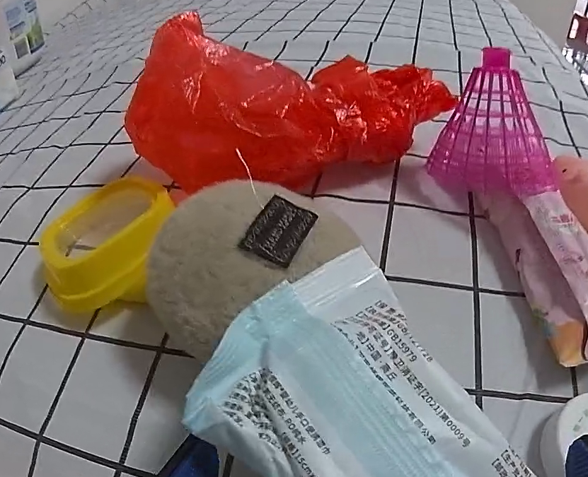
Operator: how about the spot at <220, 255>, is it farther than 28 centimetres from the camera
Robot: No.
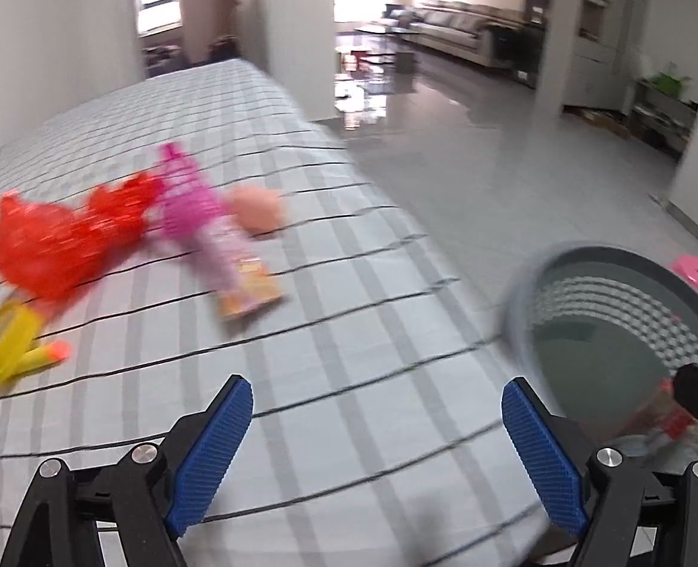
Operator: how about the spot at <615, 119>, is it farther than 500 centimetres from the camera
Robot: No.
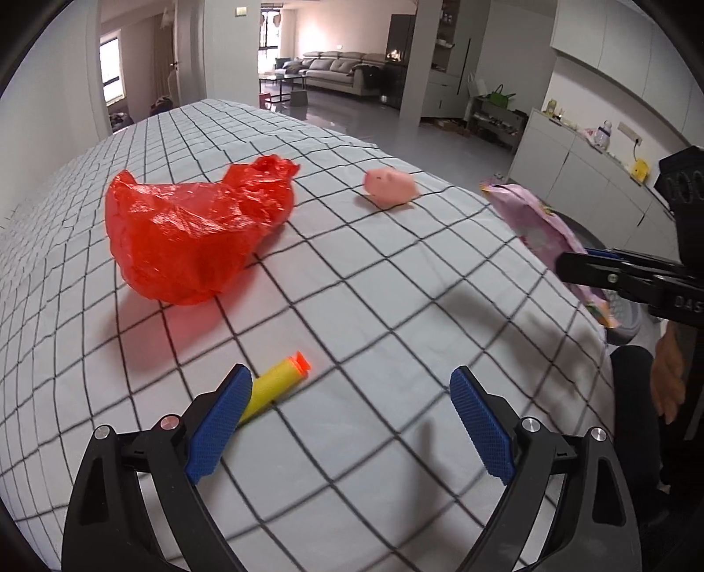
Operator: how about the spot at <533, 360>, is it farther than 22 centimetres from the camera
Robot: No.
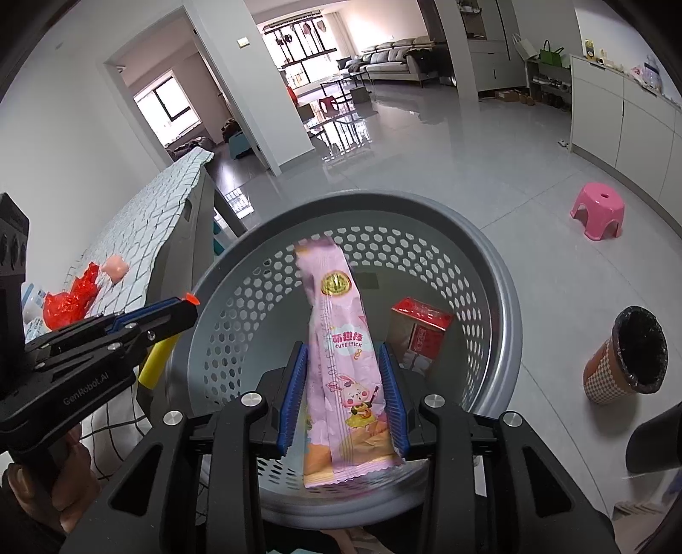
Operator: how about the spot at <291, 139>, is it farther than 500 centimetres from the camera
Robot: No.
